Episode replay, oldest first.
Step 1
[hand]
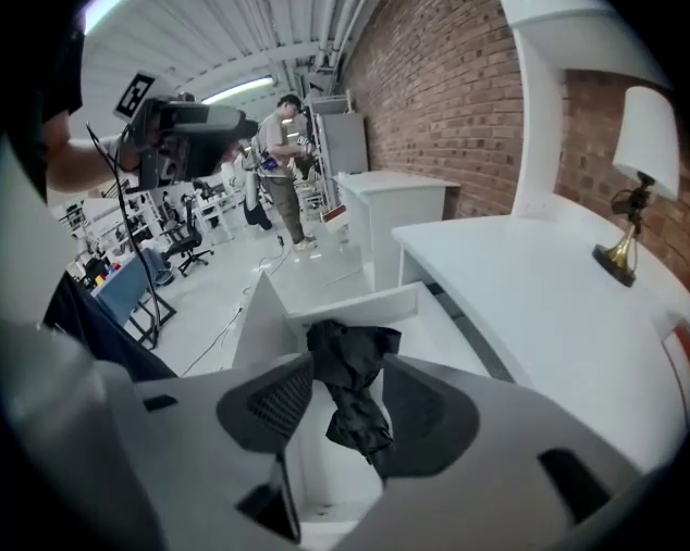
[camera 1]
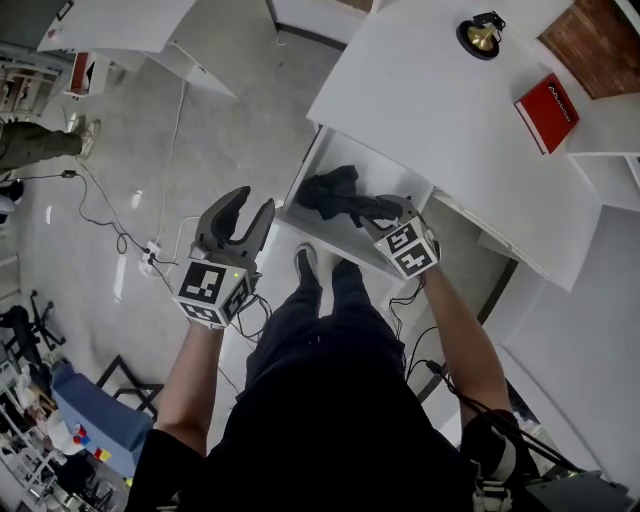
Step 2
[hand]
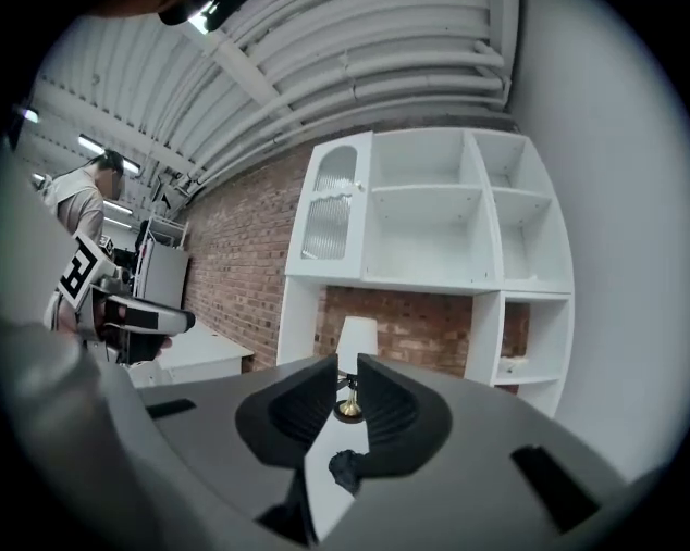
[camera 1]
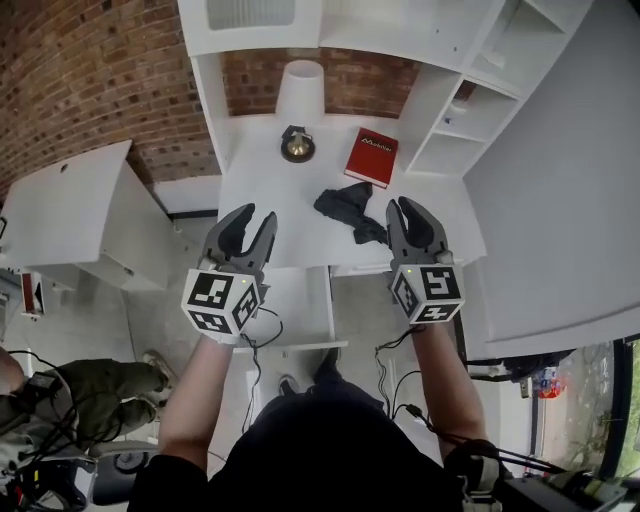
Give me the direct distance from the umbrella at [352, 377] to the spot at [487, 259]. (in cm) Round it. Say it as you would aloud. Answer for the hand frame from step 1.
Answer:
Twenty-six centimetres
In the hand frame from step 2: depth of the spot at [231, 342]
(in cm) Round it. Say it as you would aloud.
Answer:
One hundred ten centimetres
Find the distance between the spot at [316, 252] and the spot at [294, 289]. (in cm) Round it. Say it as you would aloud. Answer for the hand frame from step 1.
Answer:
Sixty-three centimetres
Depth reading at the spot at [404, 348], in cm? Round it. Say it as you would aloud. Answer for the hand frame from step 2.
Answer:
Seventy centimetres
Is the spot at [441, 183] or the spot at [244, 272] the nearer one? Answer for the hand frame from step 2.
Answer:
The spot at [441, 183]
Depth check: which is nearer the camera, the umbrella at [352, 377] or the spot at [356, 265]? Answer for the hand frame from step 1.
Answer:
The umbrella at [352, 377]
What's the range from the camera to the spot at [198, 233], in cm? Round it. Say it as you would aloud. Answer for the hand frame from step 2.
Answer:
One hundred eighty-three centimetres
